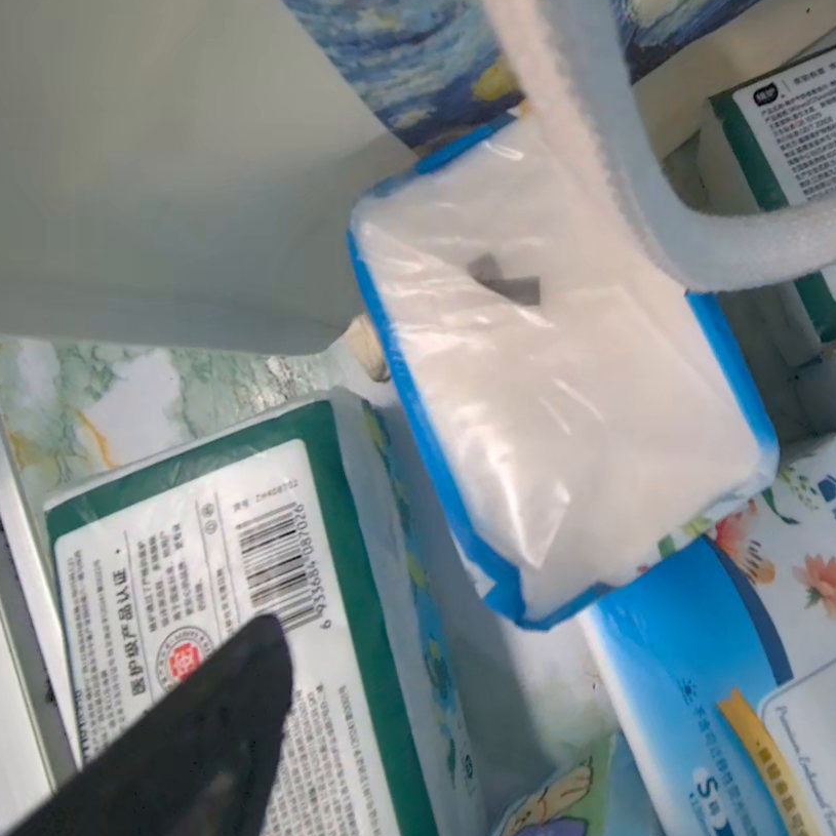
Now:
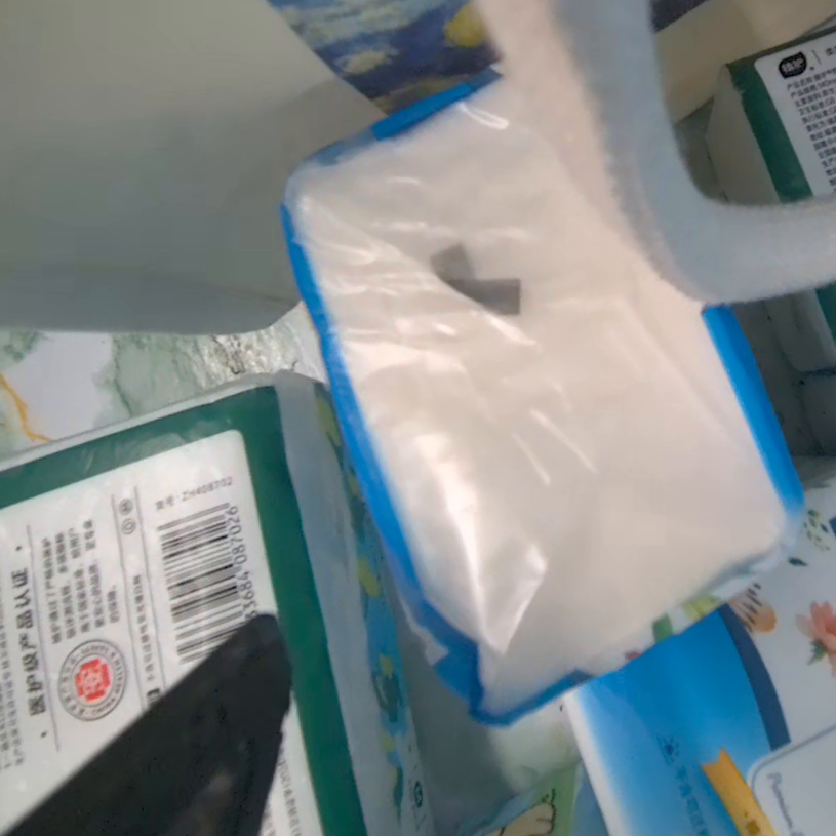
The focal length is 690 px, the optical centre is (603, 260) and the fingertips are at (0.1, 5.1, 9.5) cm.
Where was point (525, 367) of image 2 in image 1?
[547, 345]
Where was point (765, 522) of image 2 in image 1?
[745, 456]
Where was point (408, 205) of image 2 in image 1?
[447, 224]
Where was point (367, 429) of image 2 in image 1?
[423, 402]
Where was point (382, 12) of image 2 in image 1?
[424, 80]
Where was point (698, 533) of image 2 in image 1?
[691, 469]
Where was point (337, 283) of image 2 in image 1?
[394, 289]
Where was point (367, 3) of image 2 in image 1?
[414, 74]
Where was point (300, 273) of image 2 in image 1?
[363, 283]
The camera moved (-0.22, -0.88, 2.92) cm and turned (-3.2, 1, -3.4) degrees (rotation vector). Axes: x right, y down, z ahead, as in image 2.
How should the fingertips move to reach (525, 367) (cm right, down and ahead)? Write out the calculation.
Same point in image 1: (547, 345)
Lens distortion: small
With the camera's turn undone = (547, 345) rotated by (3.2, -1, 3.4) degrees = (531, 302)
Disparity in y = 302 - 367 = -65 px
Pixels from centre = 302 - 260 = 42 px
Depth = (focal length * move down - pixels from centre * move ahead) / disparity = (690 * (-0.88) - 42 * 2.92) / (-65) = (-607.2 - 122.64) / (-65) = -729.84 / (-65) = 11.2 cm
Right of the camera = (x - centre x) * depth / focal length = (525 - 603) * 11.2 / 690 = -1.3 cm
Down from the camera = (y - centre y) * depth / focal length = (367 - 260) * 11.2 / 690 = 1.7 cm
From the fingertips = (right, down, depth) - fingertips = (-1.3, 1.7, 11.2) - (0.1, 5.1, 9.5) = (-1.4, -3.4, 1.7) cm
Between the fingers? no
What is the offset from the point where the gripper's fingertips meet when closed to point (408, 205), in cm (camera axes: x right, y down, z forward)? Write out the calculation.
Same point in image 1: (447, 224)
Lens distortion: small
With the camera's turn undone = (447, 224) rotated by (3.2, -1, 3.4) degrees = (437, 175)
Disparity in y = 175 - 205 = -30 px
Pixels from centre = 175 - 260 = -85 px
Depth = (focal length * move down - pixels from centre * move ahead) / disparity = (690 * (-0.88) - (-85) * 2.92) / (-30) = (-607.2 - (-248.2)) / (-30) = -359 / (-30) = 12.0 cm
Right of the camera = (x - centre x) * depth / focal length = (408 - 603) * 12.0 / 690 = -3.4 cm
Down from the camera = (y - centre y) * depth / focal length = (205 - 260) * 12.0 / 690 = -1.0 cm
From the fingertips = (right, down, depth) - fingertips = (-3.4, -1.0, 12.0) - (0.1, 5.1, 9.5) = (-3.5, -6.1, 2.5) cm
Between the fingers? no
